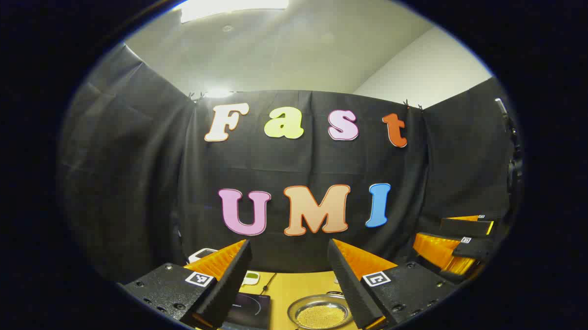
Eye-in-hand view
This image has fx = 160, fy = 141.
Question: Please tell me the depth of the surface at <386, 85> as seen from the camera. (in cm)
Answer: About 122.4 centimeters from the camera.

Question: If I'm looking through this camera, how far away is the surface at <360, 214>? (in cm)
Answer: Depth: 75.6 centimeters.

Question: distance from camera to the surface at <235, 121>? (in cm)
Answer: It's roughly 86.7 centimeters from the lens.

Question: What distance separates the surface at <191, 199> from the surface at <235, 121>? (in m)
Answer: It comes to 0.597 meters.

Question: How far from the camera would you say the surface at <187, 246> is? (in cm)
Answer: It's about 67.8 centimeters away.

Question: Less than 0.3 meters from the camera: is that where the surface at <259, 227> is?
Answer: No.

